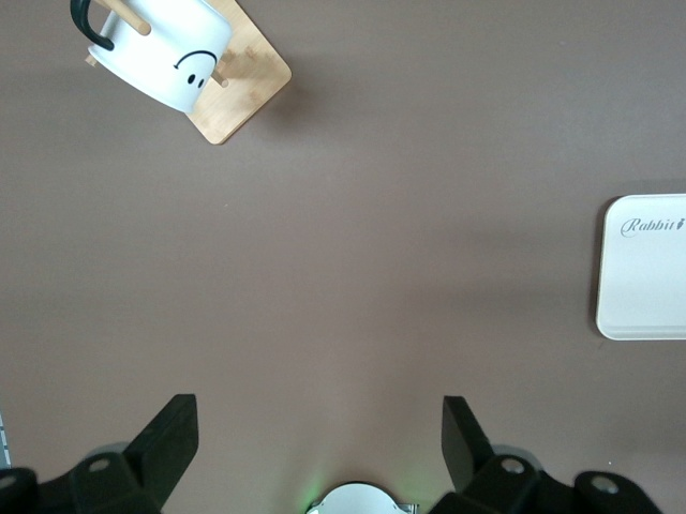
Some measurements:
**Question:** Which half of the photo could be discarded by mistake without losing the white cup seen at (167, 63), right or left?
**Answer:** right

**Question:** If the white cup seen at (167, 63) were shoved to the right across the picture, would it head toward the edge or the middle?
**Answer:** the middle

